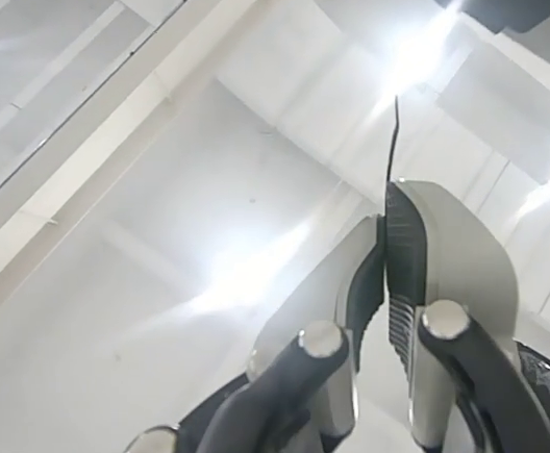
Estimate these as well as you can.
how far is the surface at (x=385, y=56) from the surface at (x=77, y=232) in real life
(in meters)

2.55

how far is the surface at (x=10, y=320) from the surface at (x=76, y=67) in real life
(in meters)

1.72

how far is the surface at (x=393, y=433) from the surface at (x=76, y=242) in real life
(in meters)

2.57

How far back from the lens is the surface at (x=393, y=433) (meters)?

3.26

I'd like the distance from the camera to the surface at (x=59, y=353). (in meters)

3.51

